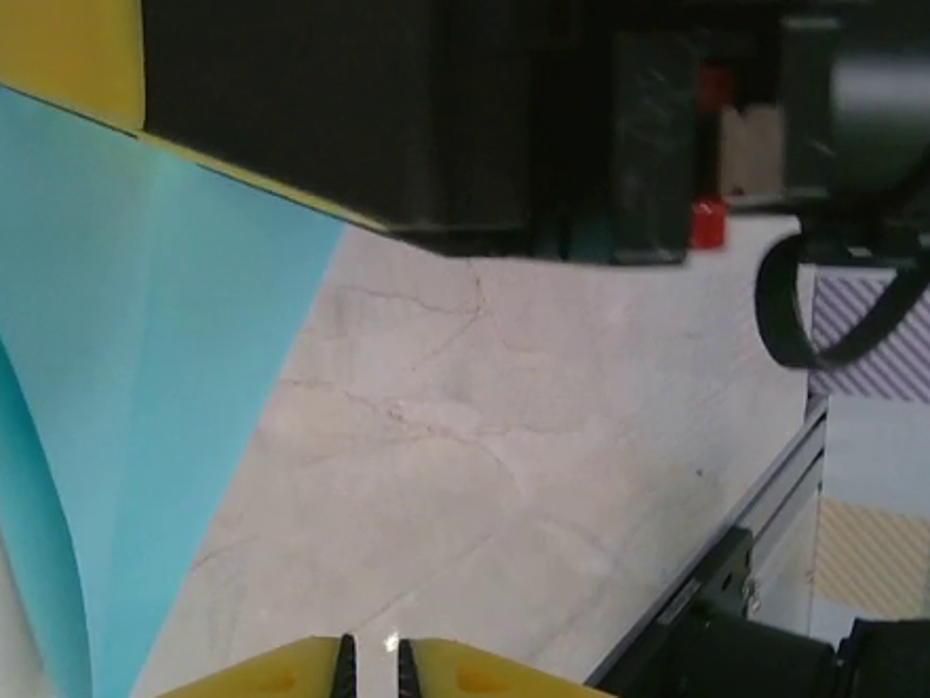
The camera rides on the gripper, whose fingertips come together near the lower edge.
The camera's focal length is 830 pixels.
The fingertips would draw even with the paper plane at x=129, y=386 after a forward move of 6 cm.
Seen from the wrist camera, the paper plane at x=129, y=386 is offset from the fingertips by 4 cm left.
